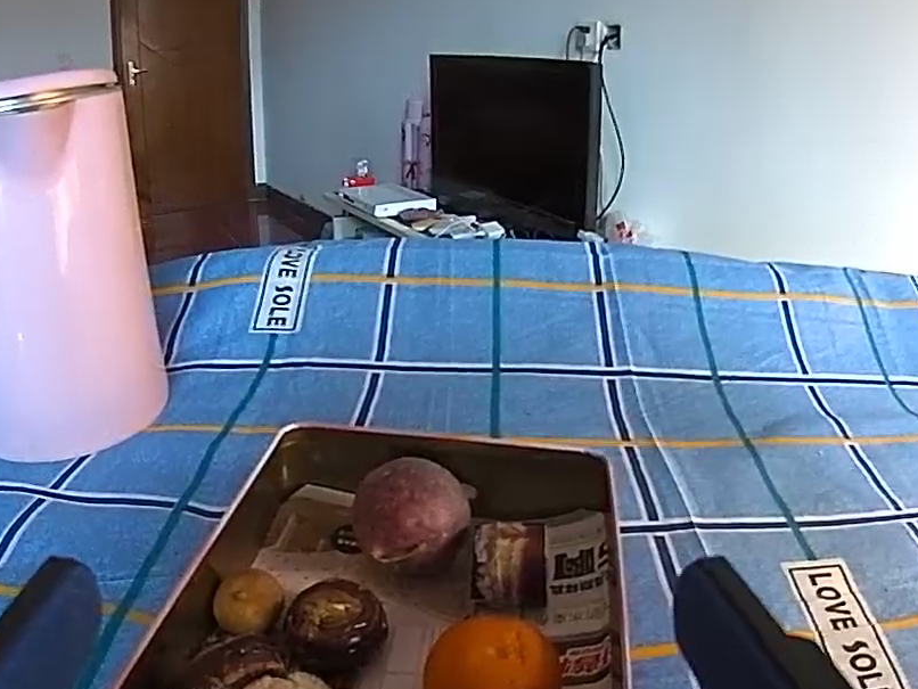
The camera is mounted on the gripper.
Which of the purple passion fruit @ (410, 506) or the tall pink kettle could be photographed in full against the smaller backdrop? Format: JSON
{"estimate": "the purple passion fruit"}
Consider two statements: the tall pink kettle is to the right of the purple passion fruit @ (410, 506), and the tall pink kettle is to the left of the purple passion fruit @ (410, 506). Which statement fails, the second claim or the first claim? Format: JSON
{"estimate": "the first claim"}
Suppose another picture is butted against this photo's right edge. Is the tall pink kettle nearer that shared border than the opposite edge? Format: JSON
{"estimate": "no"}
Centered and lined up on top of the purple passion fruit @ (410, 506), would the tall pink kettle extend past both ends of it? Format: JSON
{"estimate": "yes"}
